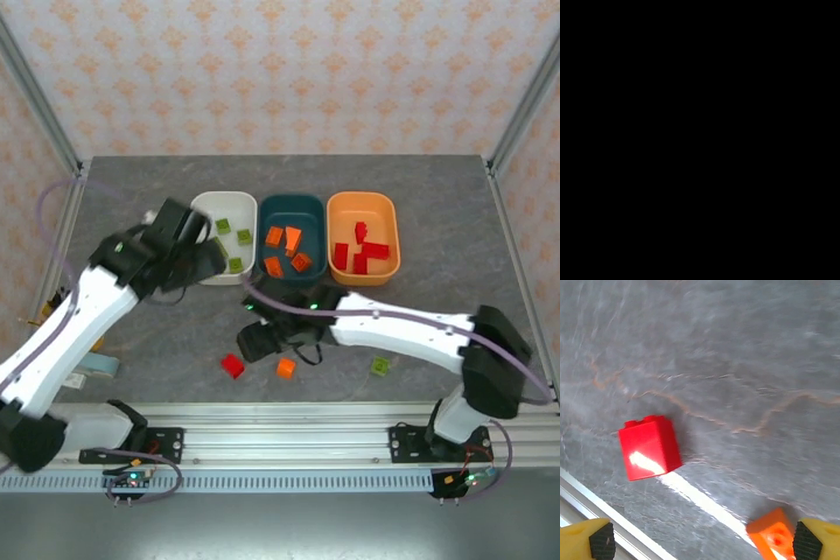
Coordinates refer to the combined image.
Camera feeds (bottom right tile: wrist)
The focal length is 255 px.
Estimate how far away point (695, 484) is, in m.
0.20
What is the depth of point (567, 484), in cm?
23.5
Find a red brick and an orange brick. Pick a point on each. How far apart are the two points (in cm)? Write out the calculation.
Red brick: at (649, 446), depth: about 17.7 cm
Orange brick: at (775, 540), depth: about 16.1 cm
Difference in the image plane: about 10.2 cm
Depth difference = 17.7 - 16.1 = 1.6 cm
Straight-line distance = sqrt(difference in the image plane^2 + depth difference^2) = sqrt(10.2^2 + 1.6^2) = 10.3 cm
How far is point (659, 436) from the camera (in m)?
0.18
